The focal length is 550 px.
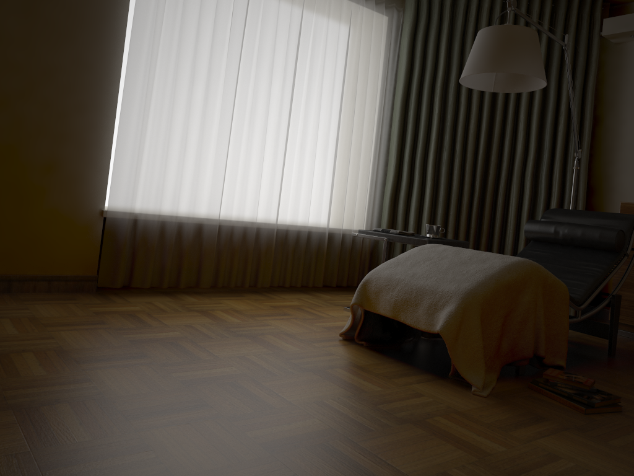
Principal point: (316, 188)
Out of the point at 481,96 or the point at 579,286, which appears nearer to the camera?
the point at 579,286

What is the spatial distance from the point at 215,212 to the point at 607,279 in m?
2.31

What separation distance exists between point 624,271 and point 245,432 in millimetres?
3134

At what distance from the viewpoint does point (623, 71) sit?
4250 millimetres

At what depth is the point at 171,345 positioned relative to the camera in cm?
228

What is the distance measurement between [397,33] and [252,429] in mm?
3583

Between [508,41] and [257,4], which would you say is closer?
[508,41]

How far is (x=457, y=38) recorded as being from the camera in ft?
14.2

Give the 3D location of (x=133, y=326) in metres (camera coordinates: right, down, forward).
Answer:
(-0.84, 0.63, 2.52)

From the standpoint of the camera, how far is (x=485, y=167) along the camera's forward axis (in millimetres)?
4373

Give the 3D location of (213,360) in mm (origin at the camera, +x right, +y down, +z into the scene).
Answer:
(-405, 673, 2146)

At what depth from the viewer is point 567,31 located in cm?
427

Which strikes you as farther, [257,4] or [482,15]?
[482,15]

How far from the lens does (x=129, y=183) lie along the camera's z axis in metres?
3.16

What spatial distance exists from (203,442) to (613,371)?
216 cm

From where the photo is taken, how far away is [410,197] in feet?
14.4

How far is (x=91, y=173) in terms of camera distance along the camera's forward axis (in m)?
3.13

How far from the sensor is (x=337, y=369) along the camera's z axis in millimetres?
2213

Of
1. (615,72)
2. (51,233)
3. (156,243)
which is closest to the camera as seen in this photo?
(51,233)

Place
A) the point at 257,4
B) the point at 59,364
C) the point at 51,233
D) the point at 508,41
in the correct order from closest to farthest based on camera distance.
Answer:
the point at 59,364, the point at 508,41, the point at 51,233, the point at 257,4

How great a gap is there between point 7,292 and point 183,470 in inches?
82.2

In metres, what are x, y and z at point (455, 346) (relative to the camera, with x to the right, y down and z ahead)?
(0.55, 0.62, 2.16)

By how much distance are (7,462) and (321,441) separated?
2.54ft
